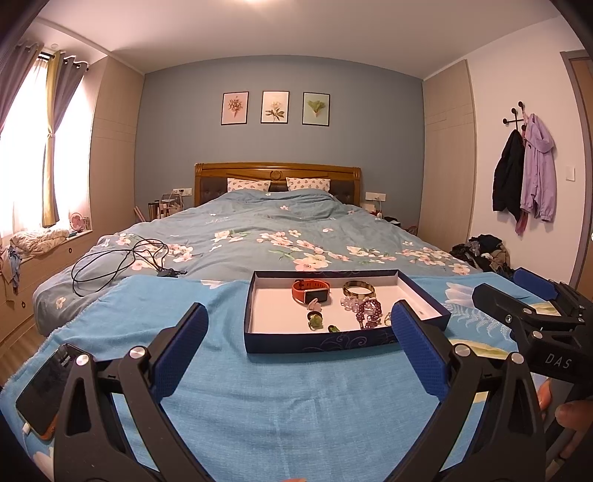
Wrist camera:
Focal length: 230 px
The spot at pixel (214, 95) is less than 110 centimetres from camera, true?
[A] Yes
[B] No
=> B
